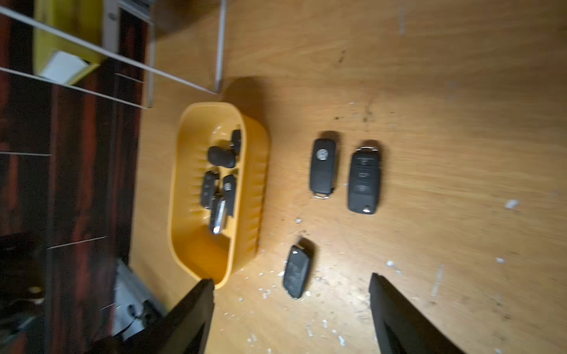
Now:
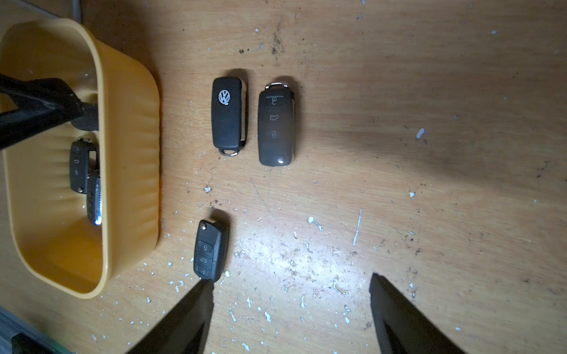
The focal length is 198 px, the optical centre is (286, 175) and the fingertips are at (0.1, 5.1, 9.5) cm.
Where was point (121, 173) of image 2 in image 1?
[245, 203]
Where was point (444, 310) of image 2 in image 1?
out of view
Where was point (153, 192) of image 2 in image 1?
[257, 217]
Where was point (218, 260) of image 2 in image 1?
[304, 280]
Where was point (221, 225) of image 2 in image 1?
[308, 252]
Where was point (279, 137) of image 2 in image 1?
[367, 190]
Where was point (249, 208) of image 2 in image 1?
[332, 242]
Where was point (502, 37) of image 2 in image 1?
out of view
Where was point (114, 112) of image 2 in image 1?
[247, 163]
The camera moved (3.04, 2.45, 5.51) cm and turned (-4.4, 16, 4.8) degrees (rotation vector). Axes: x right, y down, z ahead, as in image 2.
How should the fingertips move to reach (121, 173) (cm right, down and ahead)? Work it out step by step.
Same point in image 1: (245, 203)
Lens distortion: small
Without the rotation = (245, 203) rotated by (4.4, -16, -4.8) degrees = (185, 196)
Disparity in x = 185 − 121 = 64 px
Pixels from centre = 185 − 286 = -101 px
Depth = (focal length × move right − pixels from centre × move ahead) / disparity = (198 × 3.04 − (-101) × 5.51) / 64 = (601.92 − (-556.51)) / 64 = 1158.43 / 64 = 18.1 cm
Right of the camera = (x − centre x) × depth / focal length = (121 − 286) × 18.1 / 198 = -15.1 cm
Down from the camera = (y − centre y) × depth / focal length = (173 − 175) × 18.1 / 198 = -0.2 cm
From the fingertips = (right, down, depth) − fingertips = (-15.1, -0.2, 18.1) − (0.1, 5.1, 9.5) = (-15.2, -5.3, 8.6) cm
Would closing now pinch that exact spot? no
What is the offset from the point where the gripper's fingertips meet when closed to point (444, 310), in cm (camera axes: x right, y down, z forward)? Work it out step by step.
Same point in image 1: out of view, so can't triangulate
Depth ≈ 16.0 cm
Right of the camera ≈ 12.7 cm
Down from the camera ≈ 10.2 cm
From the fingertips = (right, down, depth) − fingertips = (12.7, 10.2, 16.0) − (0.1, 5.1, 9.5) = (12.6, 5.1, 6.5) cm
Would closing now pinch that exact spot? no
